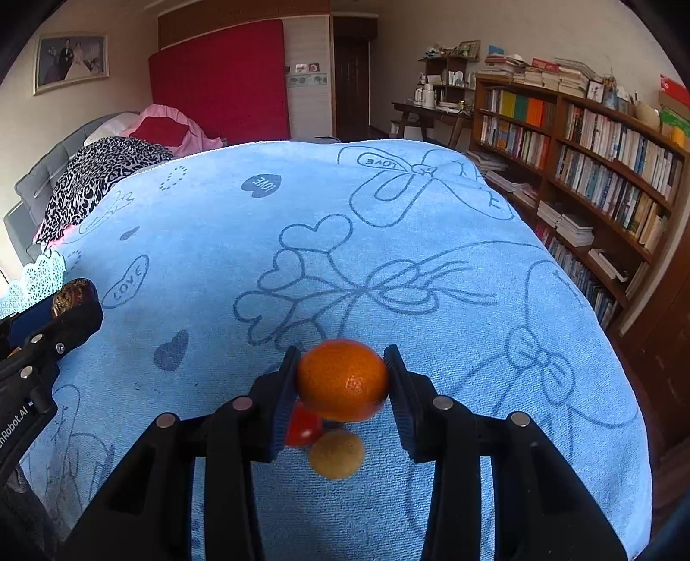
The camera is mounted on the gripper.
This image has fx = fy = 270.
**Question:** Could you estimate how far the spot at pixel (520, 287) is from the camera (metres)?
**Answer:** 0.208 metres.

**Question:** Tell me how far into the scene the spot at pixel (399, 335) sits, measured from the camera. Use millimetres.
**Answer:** I'd estimate 180 millimetres.

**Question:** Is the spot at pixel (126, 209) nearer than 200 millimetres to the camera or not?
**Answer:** no

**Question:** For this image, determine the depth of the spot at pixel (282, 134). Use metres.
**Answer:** About 2.915 metres.

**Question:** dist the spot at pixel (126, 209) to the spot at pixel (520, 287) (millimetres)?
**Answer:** Just about 580 millimetres.

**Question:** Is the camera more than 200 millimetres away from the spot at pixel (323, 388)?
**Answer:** no

